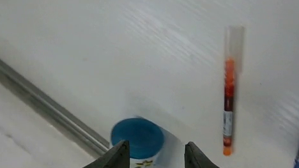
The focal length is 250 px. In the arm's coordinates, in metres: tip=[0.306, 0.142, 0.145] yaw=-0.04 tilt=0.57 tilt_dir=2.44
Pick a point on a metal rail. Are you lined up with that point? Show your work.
Metal rail: at (52, 113)
Going straight down, the gripper lands at: (220, 74)
Error right in the picture ~ -0.278 m
Error up in the picture ~ -0.121 m
Picture right, in the arm's axes = (cos(yaw), sin(yaw)) = (cos(-0.04), sin(-0.04)) = (0.999, -0.040)
Picture up, in the arm's axes = (-sin(yaw), cos(yaw)) = (0.040, 0.999)
Move = error right * picture right + error up * picture up = -0.278 * (0.999, -0.040) + (-0.121) * (0.040, 0.999) = (-0.283, -0.110) m
Goal = tip + move = (0.306, 0.142) + (-0.283, -0.110) = (0.023, 0.032) m
Distance to move = sqrt((-0.283)**2 + (-0.110)**2) = 0.304 m
Lined up (within 0.02 m)? 0.304 >= 0.02, so no
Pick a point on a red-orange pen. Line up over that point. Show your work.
Red-orange pen: at (230, 99)
Going straight down, the gripper lands at: (220, 74)
Error right in the picture ~ 0.015 m
Error up in the picture ~ -0.021 m
Picture right, in the arm's axes = (cos(yaw), sin(yaw)) = (cos(-0.04), sin(-0.04)) = (0.999, -0.040)
Picture up, in the arm's axes = (-sin(yaw), cos(yaw)) = (0.040, 0.999)
Move = error right * picture right + error up * picture up = 0.015 * (0.999, -0.040) + (-0.021) * (0.040, 0.999) = (0.014, -0.022) m
Goal = tip + move = (0.306, 0.142) + (0.014, -0.022) = (0.320, 0.120) m
Distance to move = sqrt(0.014**2 + (-0.022)**2) = 0.026 m
Already lined up (within 0.02 m)? 0.026 >= 0.02, so no
